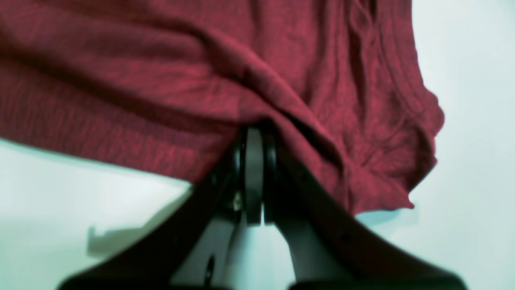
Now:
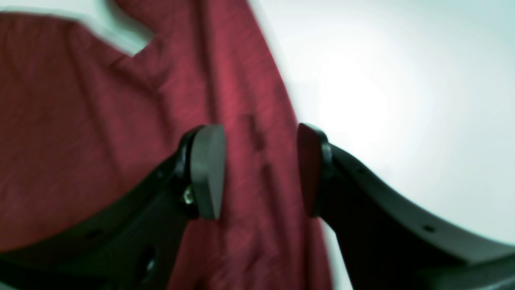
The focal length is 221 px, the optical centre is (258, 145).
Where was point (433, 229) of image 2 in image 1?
on the gripper
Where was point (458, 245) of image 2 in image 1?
on the gripper
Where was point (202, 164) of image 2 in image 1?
moved
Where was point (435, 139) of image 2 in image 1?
out of view
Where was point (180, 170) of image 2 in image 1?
on the gripper
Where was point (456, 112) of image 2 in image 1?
out of view
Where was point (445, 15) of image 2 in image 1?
out of view
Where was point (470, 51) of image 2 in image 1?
out of view
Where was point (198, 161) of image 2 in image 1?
moved
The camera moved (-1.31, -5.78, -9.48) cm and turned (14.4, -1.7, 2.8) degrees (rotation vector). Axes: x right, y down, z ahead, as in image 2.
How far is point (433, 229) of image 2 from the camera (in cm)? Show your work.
Match in image 1: it moves with the camera, so can't triangulate
Estimated depth ≈ 4.9 cm
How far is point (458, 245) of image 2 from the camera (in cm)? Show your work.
Match in image 1: it moves with the camera, so can't triangulate
Estimated depth ≈ 4.4 cm
